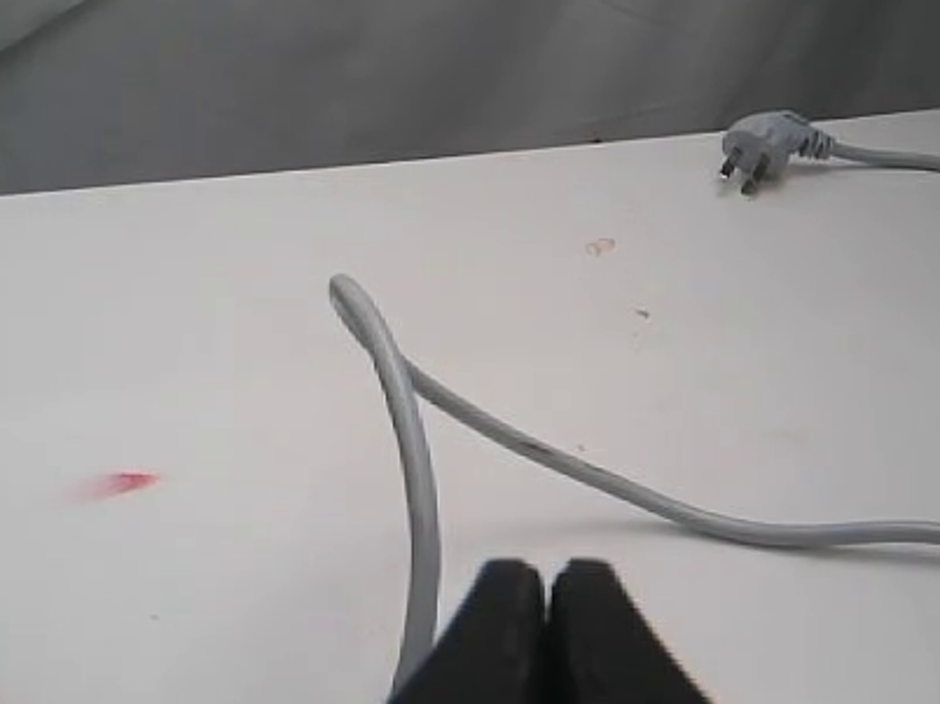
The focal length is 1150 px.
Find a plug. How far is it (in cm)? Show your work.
Location: (761, 150)
Edge pixels: (720, 168), (811, 126)
Apparent size = √((811 - 720)² + (168 - 126)²) = 100 px
Actual size ≈ 5.3 cm
Depth = focal length · actual size / apparent size = 1150 · 5.3 / 100 = 61.0 cm
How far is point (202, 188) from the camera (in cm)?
67.1
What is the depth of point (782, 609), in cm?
36.6
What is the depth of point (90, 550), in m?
0.414
